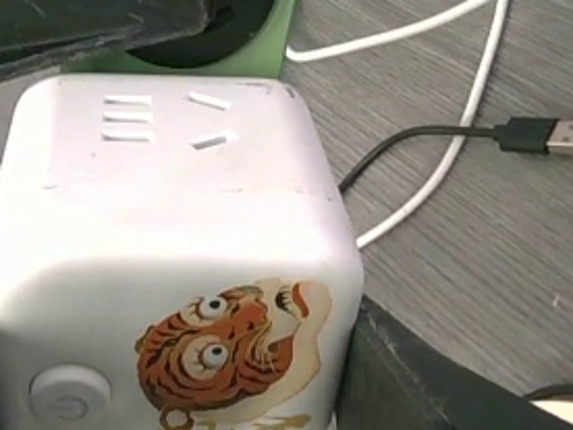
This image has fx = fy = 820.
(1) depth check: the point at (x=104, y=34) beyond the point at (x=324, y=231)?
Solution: yes
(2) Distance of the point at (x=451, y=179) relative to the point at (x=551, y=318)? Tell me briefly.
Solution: ~2.5 inches
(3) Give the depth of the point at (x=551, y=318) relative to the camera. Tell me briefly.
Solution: 11.3 inches.
